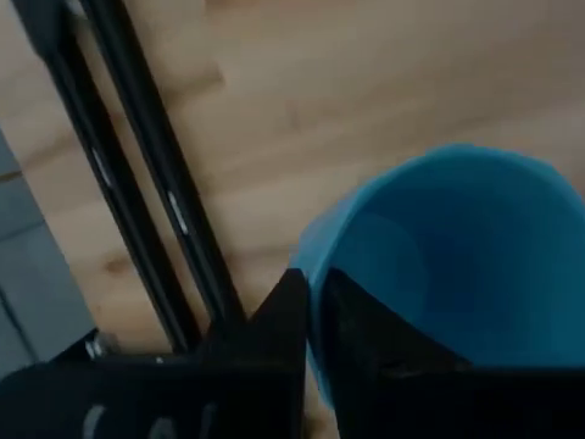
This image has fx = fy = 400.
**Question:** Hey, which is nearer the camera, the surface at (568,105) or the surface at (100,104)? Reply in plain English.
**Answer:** In this photo, of the surface at (568,105) and the surface at (100,104), the one closer to the camera is the surface at (568,105).

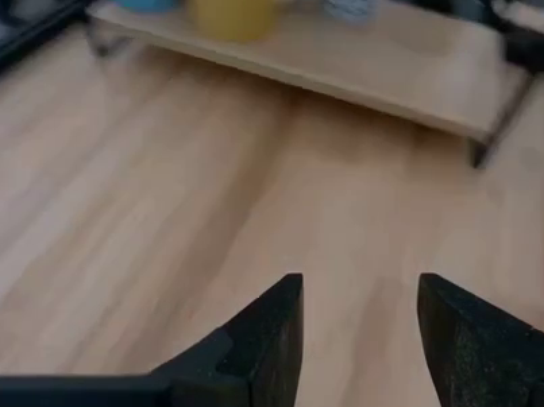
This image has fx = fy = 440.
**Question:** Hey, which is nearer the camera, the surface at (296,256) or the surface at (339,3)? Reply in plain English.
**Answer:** In this photo, of the surface at (296,256) and the surface at (339,3), the one closer to the camera is the surface at (296,256).

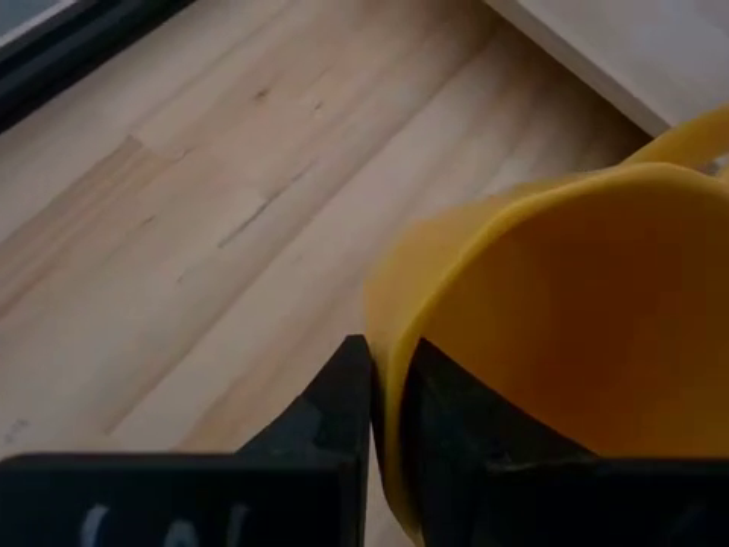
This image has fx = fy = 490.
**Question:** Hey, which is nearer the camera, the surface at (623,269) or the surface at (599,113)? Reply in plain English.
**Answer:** In this photo, of the surface at (623,269) and the surface at (599,113), the one closer to the camera is the surface at (623,269).

